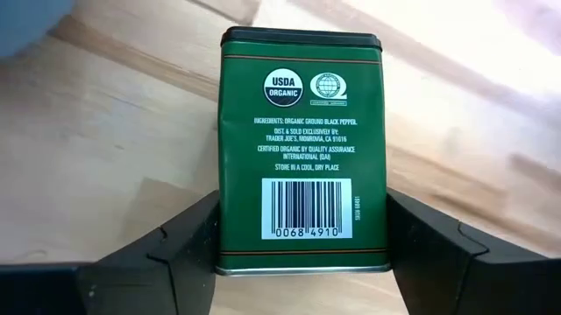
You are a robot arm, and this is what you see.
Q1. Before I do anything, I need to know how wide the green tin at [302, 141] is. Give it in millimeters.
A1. approximately 55 millimeters

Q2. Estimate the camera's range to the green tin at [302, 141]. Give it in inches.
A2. approximately 3.7 inches

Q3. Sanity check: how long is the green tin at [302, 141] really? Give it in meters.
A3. approximately 0.080 meters

